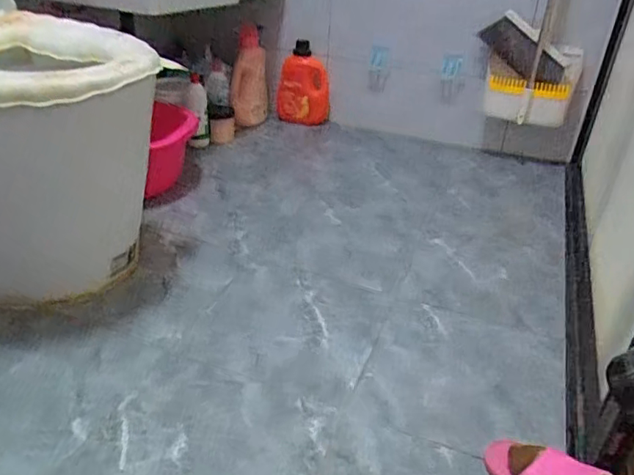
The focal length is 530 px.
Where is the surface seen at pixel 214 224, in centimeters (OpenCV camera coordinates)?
(-22.5, -2.8, 116.1)

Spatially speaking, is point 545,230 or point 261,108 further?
point 261,108

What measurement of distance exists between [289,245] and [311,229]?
0.072 meters

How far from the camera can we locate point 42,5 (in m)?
1.045

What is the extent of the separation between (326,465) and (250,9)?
1.206 m

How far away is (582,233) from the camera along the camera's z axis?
1202 millimetres

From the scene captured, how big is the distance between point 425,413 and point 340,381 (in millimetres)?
134

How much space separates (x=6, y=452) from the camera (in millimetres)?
681

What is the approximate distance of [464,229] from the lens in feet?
4.016

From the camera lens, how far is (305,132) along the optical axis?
165.3 cm

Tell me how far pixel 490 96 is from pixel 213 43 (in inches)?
31.40

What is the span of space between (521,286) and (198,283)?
0.634 m

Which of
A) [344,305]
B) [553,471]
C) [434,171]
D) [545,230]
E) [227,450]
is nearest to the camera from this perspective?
[553,471]

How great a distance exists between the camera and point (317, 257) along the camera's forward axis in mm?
1081

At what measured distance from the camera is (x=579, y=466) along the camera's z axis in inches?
23.64

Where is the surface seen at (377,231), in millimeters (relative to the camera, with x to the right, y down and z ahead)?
(137, -14, 1200)

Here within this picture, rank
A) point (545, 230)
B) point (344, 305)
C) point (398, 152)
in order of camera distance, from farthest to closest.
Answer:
point (398, 152) → point (545, 230) → point (344, 305)

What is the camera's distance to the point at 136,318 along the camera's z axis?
895mm

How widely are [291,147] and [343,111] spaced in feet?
0.814

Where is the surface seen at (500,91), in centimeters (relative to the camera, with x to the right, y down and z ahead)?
(51.7, -40.9, 148.5)

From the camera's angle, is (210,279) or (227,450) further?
(210,279)

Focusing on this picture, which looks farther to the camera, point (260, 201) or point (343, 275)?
point (260, 201)

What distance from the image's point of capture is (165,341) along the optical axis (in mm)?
859
